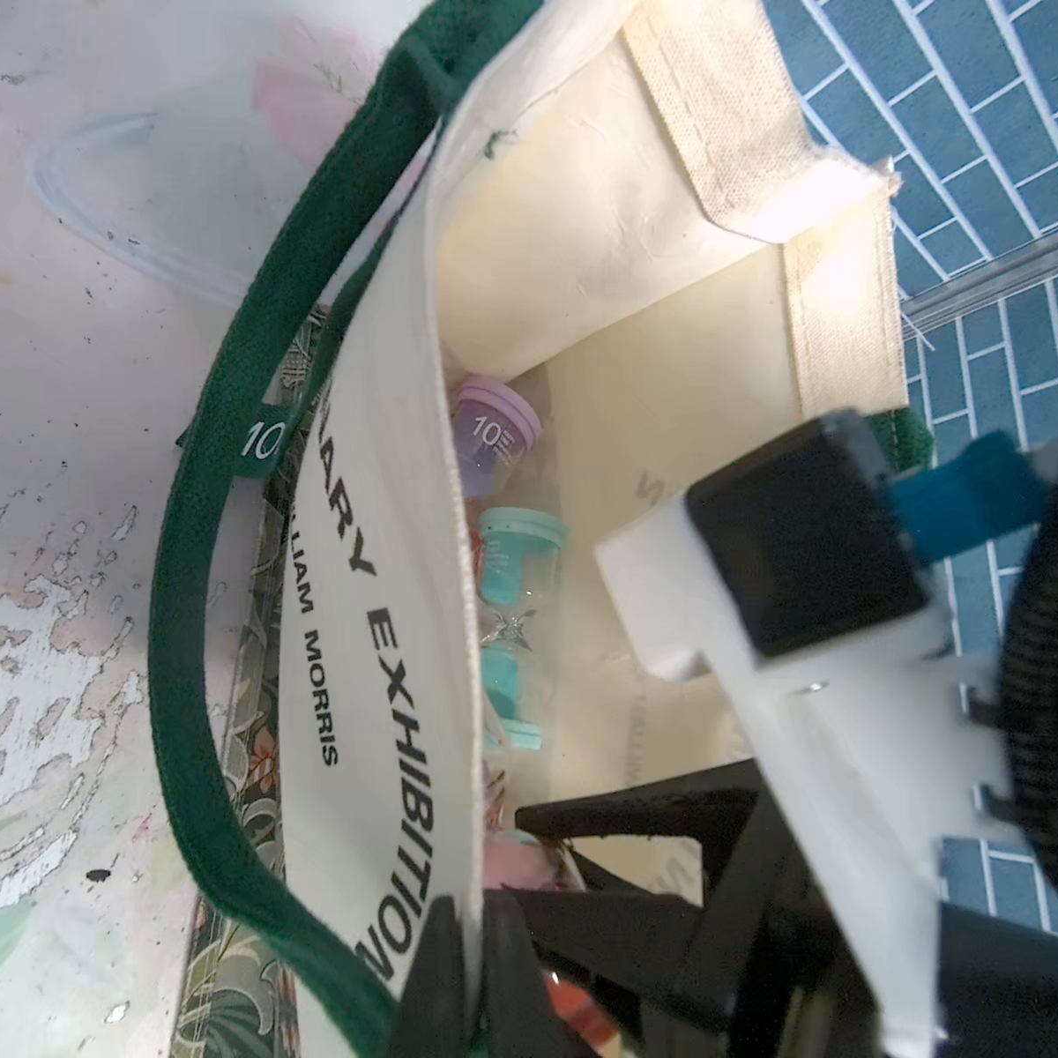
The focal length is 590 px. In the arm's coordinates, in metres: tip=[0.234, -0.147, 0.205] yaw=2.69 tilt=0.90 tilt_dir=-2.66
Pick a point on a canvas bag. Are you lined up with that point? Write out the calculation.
Canvas bag: at (629, 236)
Where the gripper would land if it went straight down: (200, 756)
Offset right in the picture ≈ 0.082 m
Offset up in the picture ≈ 0.166 m
Picture right, in the arm's axes = (cos(yaw), sin(yaw)) = (cos(2.69), sin(2.69)) = (-0.900, 0.436)
Picture up, in the arm's axes = (-sin(yaw), cos(yaw)) = (-0.436, -0.900)
Move = offset right × picture right + offset up × picture up = 0.082 × (-0.900, 0.436) + 0.166 × (-0.436, -0.900) = (-0.146, -0.114) m
Target = tip + move = (0.234, -0.147) + (-0.146, -0.114) = (0.088, -0.261) m
Distance to move = √((-0.146)² + (-0.114)²) = 0.185 m
Lined up (within 0.02 m)? 0.185 ≥ 0.02, so no
